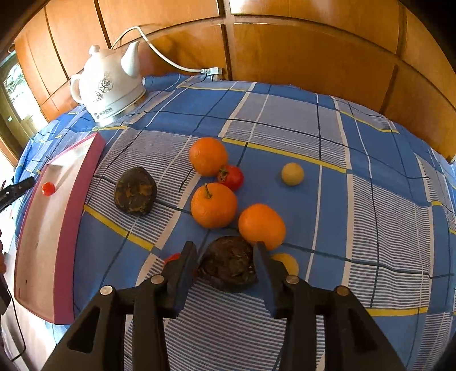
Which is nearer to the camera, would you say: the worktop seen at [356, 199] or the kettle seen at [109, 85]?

The worktop is nearer.

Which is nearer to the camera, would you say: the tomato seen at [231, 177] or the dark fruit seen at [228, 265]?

The dark fruit is nearer.

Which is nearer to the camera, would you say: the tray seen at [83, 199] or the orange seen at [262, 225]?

The orange is nearer.

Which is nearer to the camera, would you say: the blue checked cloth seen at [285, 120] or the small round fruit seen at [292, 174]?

The small round fruit is nearer.

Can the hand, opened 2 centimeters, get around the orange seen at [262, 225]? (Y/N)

N

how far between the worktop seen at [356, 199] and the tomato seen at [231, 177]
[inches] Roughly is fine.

Straight line: 6 inches.

